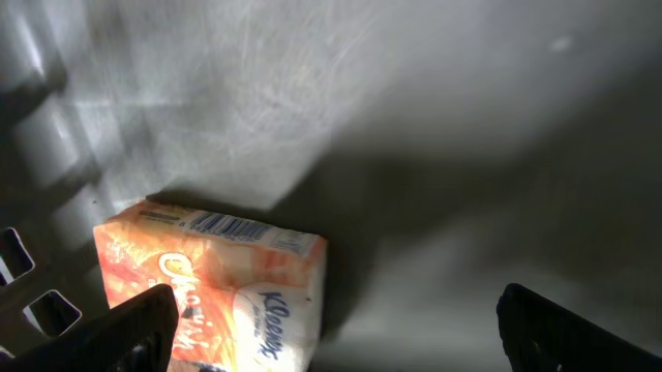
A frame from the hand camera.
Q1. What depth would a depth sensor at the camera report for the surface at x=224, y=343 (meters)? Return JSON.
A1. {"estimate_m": 0.117}

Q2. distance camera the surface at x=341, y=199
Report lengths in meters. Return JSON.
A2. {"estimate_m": 0.111}

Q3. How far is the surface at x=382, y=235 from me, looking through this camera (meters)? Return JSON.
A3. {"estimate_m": 0.112}

